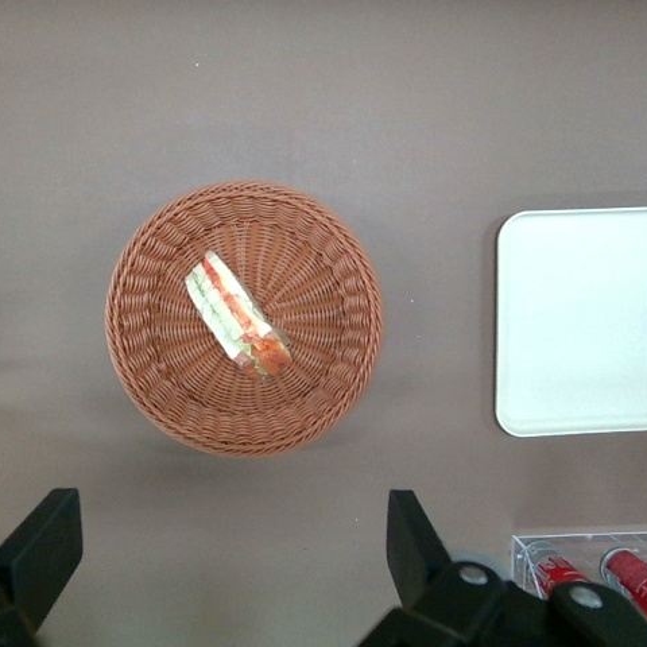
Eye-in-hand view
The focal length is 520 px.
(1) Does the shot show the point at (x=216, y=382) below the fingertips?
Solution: no
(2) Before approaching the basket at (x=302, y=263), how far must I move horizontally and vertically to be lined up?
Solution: right: 4.3 cm, up: 5.6 cm
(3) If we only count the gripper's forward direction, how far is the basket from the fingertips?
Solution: 44.1 cm
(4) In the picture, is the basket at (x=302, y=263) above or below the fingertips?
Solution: above
